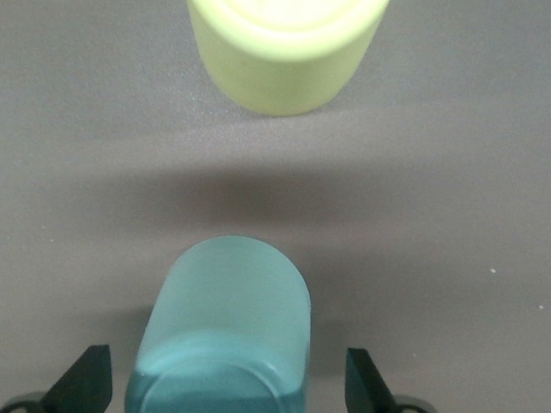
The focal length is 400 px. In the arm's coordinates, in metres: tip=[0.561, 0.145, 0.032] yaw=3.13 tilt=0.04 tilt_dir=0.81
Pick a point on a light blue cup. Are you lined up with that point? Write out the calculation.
Light blue cup: pixel (216, 390)
Where the gripper would land: (232, 357)
Gap right in the image ≈ 0.000 m
Gap up in the image ≈ 0.016 m (measured in the arm's xy plane; from this camera angle, the point appears below the landing spot)
Image right, in the arm's axes = (cos(yaw), sin(yaw)) = (cos(3.13), sin(3.13)) = (-1.000, 0.012)
Image up, in the arm's axes = (-sin(yaw), cos(yaw)) = (-0.012, -1.000)
Move = gap right × image right + gap up × image up = 0.000 × (-1.000, 0.012) + 0.016 × (-0.012, -1.000) = (0.000, -0.016) m
New position = tip + move = (0.561, 0.145) + (0.000, -0.016) = (0.561, 0.129) m
Length of the move = √(0.000² + (-0.016)²) = 0.016 m
Lined up (within 0.02 m)? 0.016 < 0.02, so yes
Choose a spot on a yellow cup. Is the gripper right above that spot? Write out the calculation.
Yellow cup: pixel (284, 31)
Where the gripper would land: (232, 357)
Gap right in the image ≈ 0.020 m
Gap up in the image ≈ 0.113 m
Image right, in the arm's axes = (cos(yaw), sin(yaw)) = (cos(3.13), sin(3.13)) = (-1.000, 0.012)
Image up, in the arm's axes = (-sin(yaw), cos(yaw)) = (-0.012, -1.000)
Move = gap right × image right + gap up × image up = 0.020 × (-1.000, 0.012) + 0.113 × (-0.012, -1.000) = (-0.021, -0.113) m
New position = tip + move = (0.561, 0.145) + (-0.021, -0.113) = (0.540, 0.032) m
Length of the move = √((-0.021)² + (-0.113)²) = 0.115 m
Lined up (within 0.02 m)? 0.115 ≥ 0.02, so no
